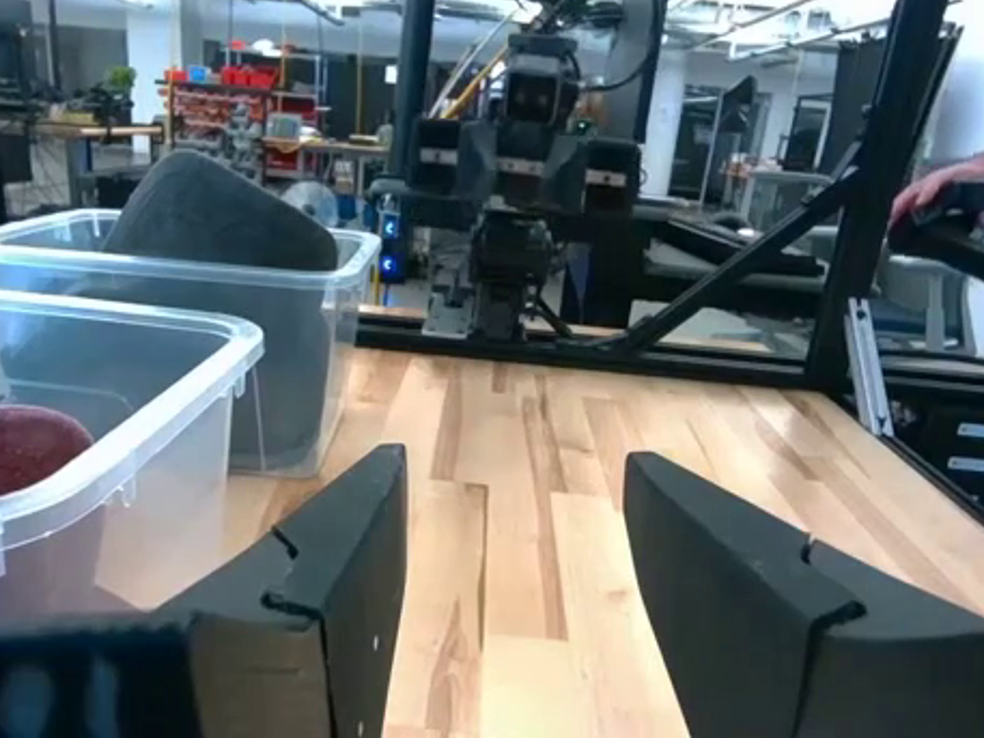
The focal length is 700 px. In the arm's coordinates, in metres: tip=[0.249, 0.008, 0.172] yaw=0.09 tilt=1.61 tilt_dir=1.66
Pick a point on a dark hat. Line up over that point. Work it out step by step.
Dark hat: pixel (209, 216)
Where the gripper would land: below the picture
Gap right in the picture ≈ -0.184 m
Gap up in the picture ≈ 0.387 m
Picture right, in the arm's axes = (cos(yaw), sin(yaw)) = (cos(0.09), sin(0.09)) = (0.996, 0.090)
Picture up, in the arm's axes = (-sin(yaw), cos(yaw)) = (-0.090, 0.996)
Move = gap right × picture right + gap up × picture up = -0.184 × (0.996, 0.090) + 0.387 × (-0.090, 0.996) = (-0.218, 0.369) m
Target = tip + move = (0.249, 0.008) + (-0.218, 0.369) = (0.031, 0.377) m
Distance to move = √((-0.218)² + 0.369²) = 0.429 m
Already lined up (within 0.02 m)? 0.429 ≥ 0.02, so no
